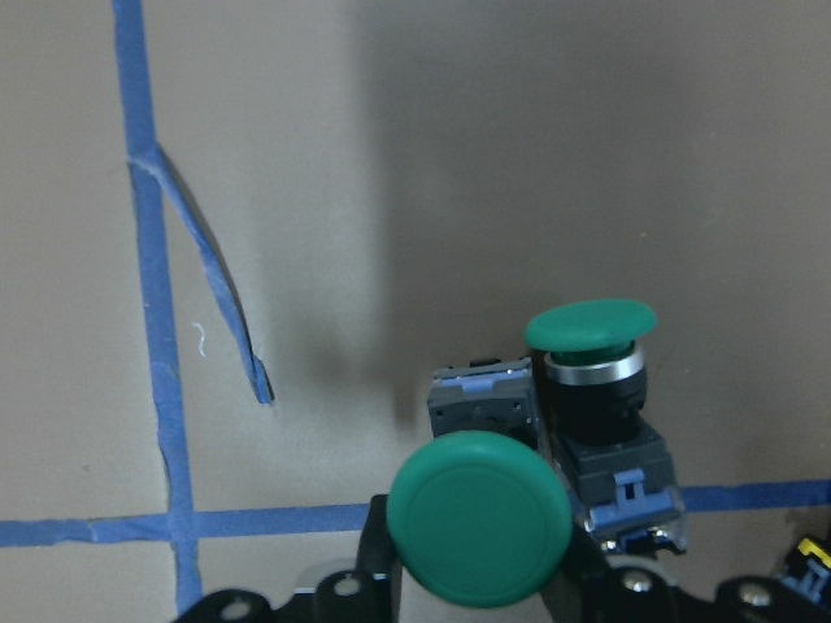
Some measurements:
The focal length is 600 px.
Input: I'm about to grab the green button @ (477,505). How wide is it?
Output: 0.038 meters
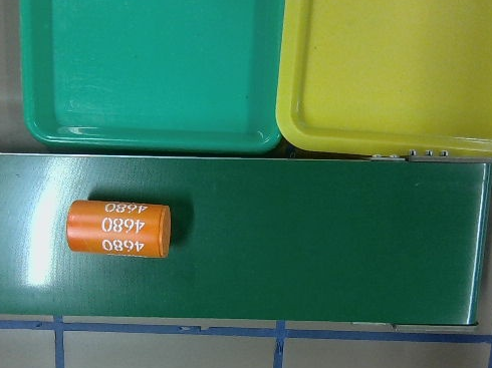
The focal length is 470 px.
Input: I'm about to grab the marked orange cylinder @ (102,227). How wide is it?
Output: 0.044 meters
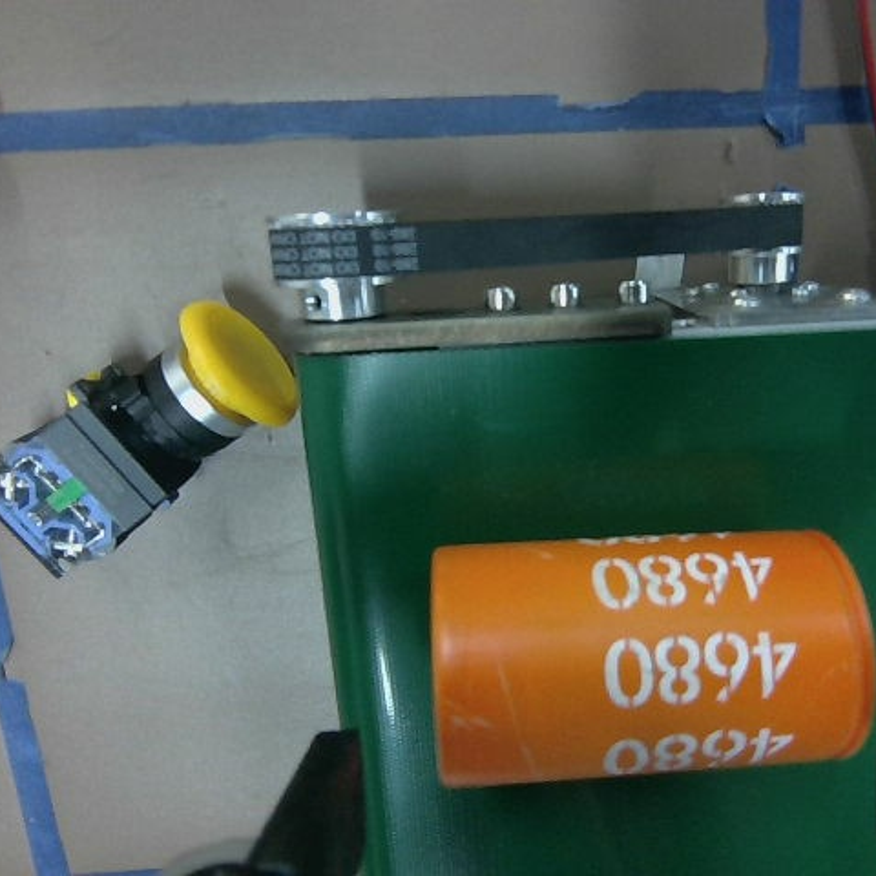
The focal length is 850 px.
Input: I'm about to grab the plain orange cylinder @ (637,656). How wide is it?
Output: 0.044 meters
